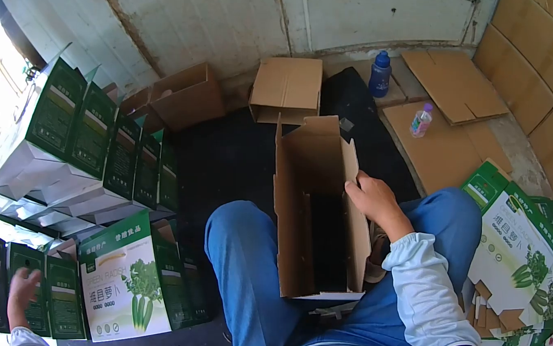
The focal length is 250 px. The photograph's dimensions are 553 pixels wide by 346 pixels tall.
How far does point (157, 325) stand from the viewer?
0.488 meters

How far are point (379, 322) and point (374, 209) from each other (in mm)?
214

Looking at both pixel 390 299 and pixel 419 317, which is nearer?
pixel 419 317

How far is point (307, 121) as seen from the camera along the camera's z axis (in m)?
0.491

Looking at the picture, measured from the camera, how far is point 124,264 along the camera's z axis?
1.875 feet

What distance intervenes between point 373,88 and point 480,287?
816 mm

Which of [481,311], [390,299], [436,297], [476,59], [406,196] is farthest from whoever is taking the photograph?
[476,59]

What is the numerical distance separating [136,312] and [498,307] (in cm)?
102.3

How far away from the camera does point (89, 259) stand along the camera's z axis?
59.3 cm

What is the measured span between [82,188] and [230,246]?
20.15 inches

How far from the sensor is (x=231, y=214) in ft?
1.345

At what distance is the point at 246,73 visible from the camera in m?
1.042

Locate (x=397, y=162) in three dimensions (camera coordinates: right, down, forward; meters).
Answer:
(0.448, -0.050, 0.860)

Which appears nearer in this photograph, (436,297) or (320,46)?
(436,297)

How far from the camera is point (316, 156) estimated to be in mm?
616

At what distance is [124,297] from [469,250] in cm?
78.8

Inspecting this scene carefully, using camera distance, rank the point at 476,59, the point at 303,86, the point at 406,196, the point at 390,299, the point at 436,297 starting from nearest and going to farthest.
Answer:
the point at 436,297
the point at 390,299
the point at 406,196
the point at 303,86
the point at 476,59

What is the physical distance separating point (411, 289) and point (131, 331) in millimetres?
667

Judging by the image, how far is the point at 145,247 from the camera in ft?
1.916

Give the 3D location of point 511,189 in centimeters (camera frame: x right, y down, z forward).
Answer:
(83.8, 2.3, 60.4)

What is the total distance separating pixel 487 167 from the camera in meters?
0.698

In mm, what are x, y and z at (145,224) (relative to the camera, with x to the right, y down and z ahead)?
(-356, 128, 605)

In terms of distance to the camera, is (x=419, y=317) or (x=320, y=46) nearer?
(x=419, y=317)
